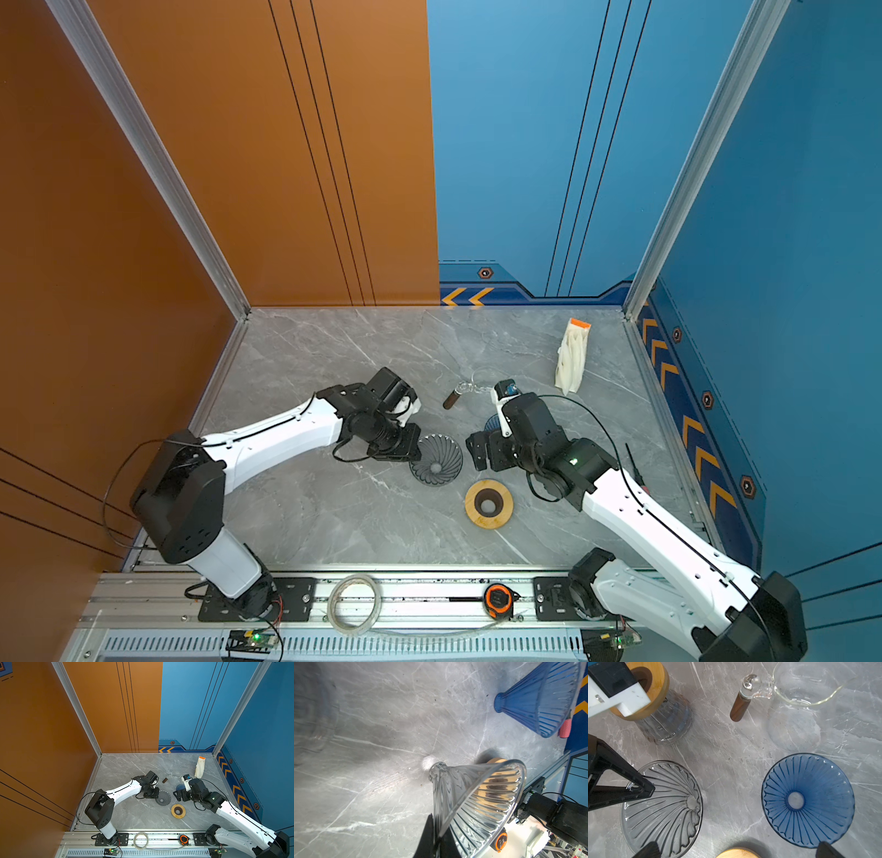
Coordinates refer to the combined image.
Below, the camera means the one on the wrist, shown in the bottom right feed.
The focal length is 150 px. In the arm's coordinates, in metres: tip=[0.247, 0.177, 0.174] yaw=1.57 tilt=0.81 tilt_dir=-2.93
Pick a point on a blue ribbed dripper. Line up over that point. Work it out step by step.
Blue ribbed dripper: at (807, 799)
Going straight down, the gripper lands at: (760, 828)
Offset right in the image: about 0.071 m
Offset up in the image: about 0.038 m
Image right, in the arm's axes = (cos(yaw), sin(yaw)) = (cos(1.57), sin(1.57)) = (0.001, 1.000)
Image up, in the arm's axes = (-sin(yaw), cos(yaw)) = (-1.000, 0.001)
Move = offset right * image right + offset up * image up = 0.071 * (0.001, 1.000) + 0.038 * (-1.000, 0.001) = (-0.038, 0.071) m
Target = tip + move = (0.247, 0.177) + (-0.038, 0.071) = (0.209, 0.248) m
Length of the move = sqrt((-0.038)^2 + 0.071^2) = 0.081 m
Lined up before the move (within 0.02 m)? 0.081 >= 0.02, so no
